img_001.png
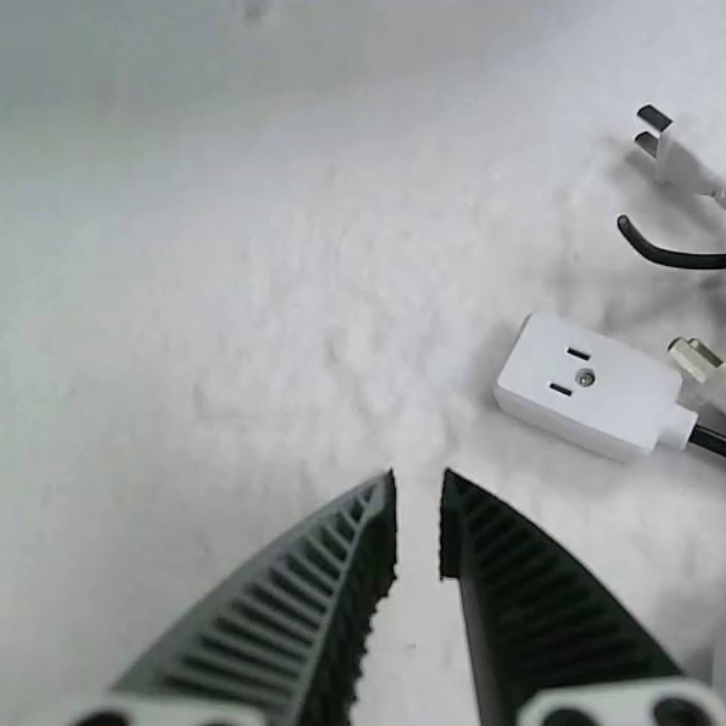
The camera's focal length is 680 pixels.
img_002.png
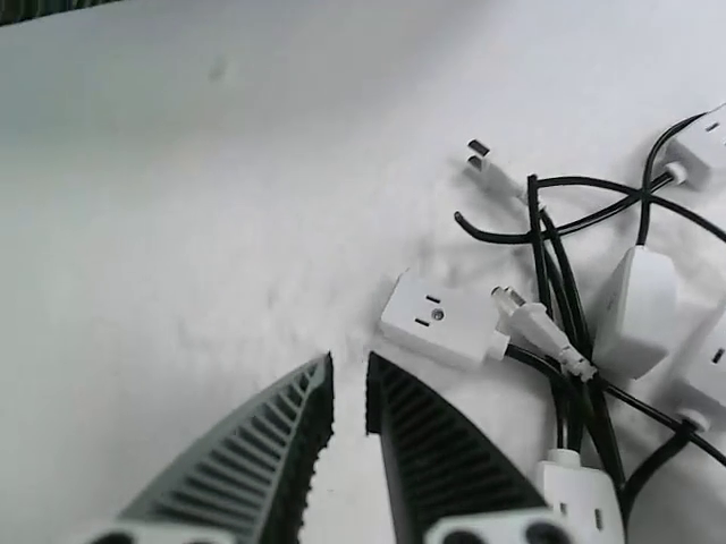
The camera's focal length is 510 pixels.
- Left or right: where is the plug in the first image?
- Right.
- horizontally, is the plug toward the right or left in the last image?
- Right.
